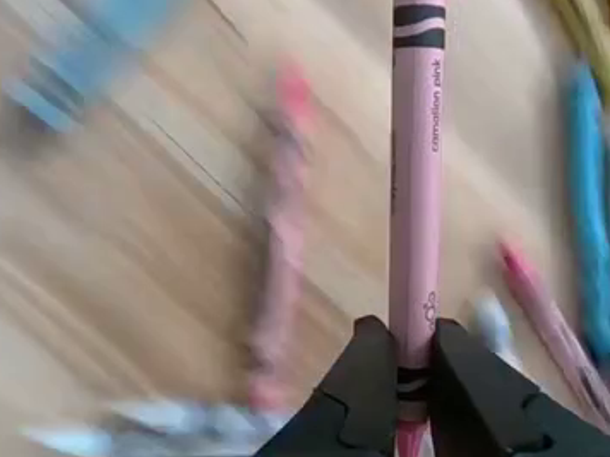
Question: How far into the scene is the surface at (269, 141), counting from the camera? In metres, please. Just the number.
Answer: 0.156

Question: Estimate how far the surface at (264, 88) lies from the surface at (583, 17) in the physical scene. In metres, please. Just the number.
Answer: 0.095

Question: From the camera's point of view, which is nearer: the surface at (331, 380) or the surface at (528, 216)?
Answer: surface at (331, 380)

